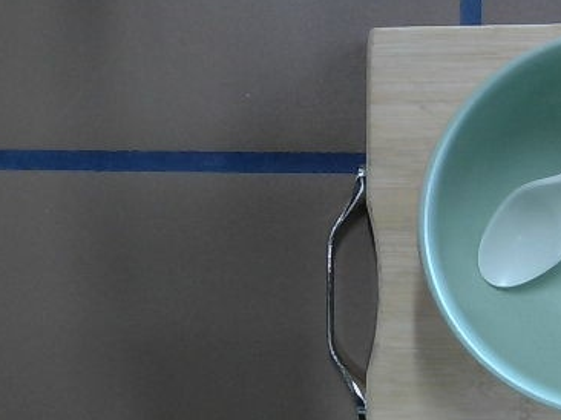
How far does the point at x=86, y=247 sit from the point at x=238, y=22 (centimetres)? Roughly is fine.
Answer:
13 cm
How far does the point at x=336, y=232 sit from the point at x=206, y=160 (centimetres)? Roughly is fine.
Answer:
7 cm
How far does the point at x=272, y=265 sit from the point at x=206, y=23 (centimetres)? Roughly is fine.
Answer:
12 cm
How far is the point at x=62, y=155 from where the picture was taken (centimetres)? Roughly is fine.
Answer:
36 cm
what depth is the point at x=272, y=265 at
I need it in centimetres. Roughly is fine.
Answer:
34 cm
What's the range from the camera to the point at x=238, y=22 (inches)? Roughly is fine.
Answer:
14 in
